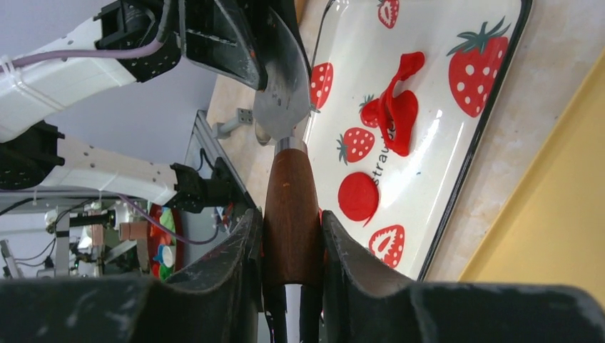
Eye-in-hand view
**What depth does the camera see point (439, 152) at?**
about 31.5 centimeters

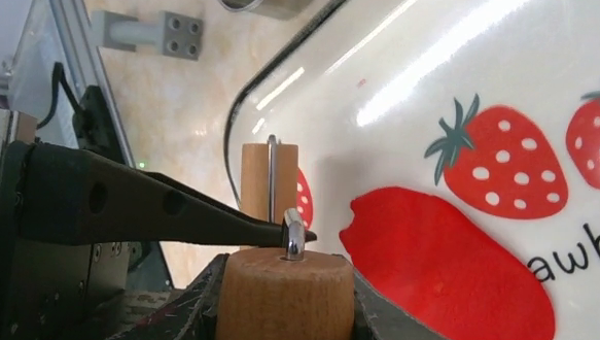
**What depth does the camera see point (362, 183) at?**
about 24.9 centimeters

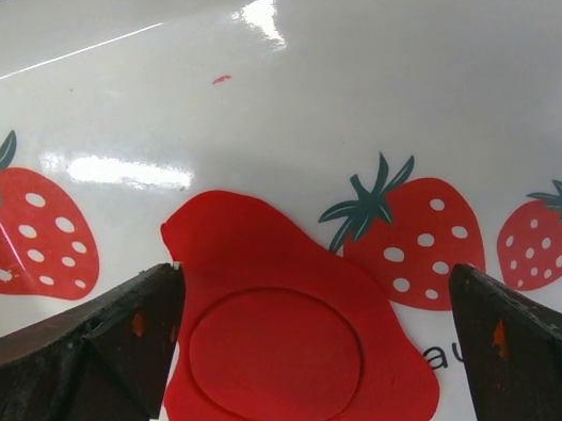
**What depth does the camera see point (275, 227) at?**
about 15.8 centimeters

